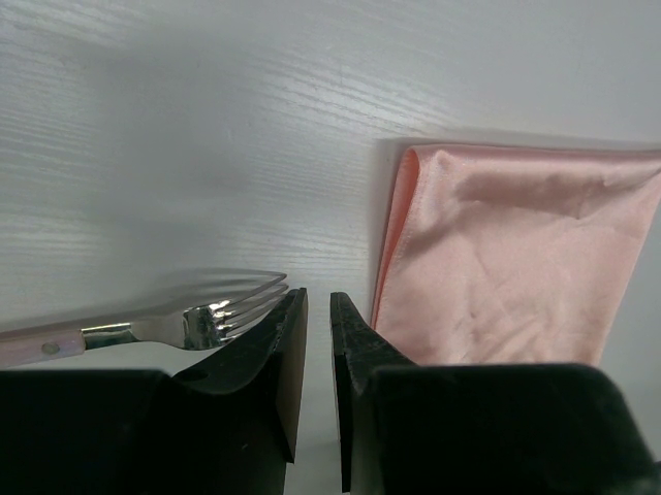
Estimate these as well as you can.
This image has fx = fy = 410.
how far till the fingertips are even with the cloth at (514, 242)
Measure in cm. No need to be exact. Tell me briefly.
Approximately 10 centimetres.
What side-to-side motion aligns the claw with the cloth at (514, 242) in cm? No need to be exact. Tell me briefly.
Close to 13 centimetres right.
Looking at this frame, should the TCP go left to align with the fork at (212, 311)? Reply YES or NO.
YES.
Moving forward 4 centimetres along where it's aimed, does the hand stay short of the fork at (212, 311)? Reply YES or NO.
NO.
